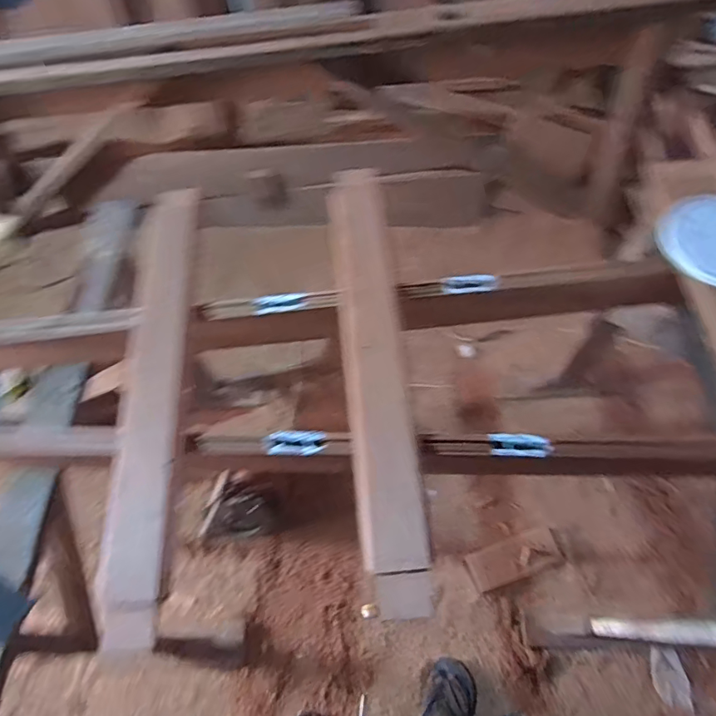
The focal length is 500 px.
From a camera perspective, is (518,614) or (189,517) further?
(189,517)

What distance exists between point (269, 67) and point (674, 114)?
134.5 centimetres

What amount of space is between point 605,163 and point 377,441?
1.49 meters

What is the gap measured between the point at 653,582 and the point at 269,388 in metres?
1.24

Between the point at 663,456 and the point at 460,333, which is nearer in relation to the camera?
the point at 663,456

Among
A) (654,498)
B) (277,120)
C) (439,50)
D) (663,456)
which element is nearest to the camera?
(663,456)

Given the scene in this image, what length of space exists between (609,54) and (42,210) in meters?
1.91

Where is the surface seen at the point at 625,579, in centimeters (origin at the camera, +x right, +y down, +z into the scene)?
(70.2, 58.2, 124.6)

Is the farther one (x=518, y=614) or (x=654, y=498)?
(x=654, y=498)

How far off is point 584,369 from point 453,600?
771mm

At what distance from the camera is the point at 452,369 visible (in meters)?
1.71

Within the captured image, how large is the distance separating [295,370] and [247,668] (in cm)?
89.6

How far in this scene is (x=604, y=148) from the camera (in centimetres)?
162.4

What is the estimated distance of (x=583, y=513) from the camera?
4.712 ft

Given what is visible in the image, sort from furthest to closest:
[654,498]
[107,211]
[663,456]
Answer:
[654,498] → [107,211] → [663,456]

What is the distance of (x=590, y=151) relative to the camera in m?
1.67

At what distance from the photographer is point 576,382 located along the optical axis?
1.50 meters

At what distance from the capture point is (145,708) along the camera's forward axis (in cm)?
120.1

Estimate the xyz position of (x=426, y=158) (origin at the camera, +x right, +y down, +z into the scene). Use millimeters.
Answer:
(237, -679, 1757)

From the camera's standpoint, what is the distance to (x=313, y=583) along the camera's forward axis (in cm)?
134.2

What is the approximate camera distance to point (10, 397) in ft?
4.22

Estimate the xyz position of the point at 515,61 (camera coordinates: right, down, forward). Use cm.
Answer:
(50.3, -93.7, 164.3)

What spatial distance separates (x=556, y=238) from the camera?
1932mm
